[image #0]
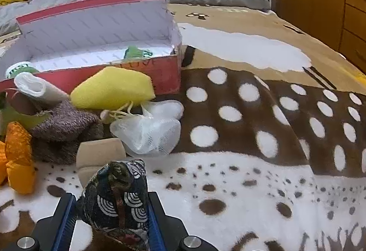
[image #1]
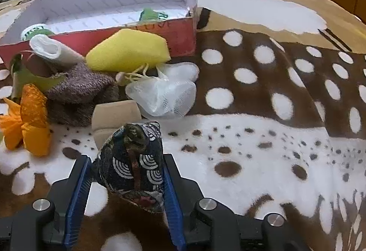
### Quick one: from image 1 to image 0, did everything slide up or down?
Down

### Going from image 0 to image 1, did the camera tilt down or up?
Down

